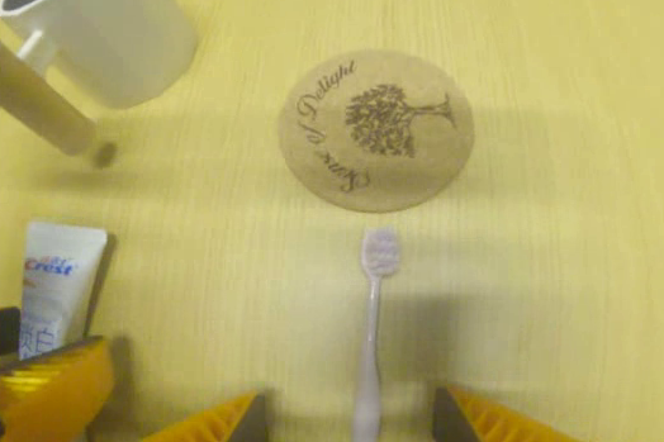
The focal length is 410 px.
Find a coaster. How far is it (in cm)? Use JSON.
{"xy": [376, 128], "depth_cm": 17.4}
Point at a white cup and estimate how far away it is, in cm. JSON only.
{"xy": [89, 8], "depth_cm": 11.9}
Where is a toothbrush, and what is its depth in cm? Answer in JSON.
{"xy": [382, 251], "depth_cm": 15.9}
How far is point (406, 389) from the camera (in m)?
0.146
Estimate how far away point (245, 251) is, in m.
0.165
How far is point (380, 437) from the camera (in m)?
0.141
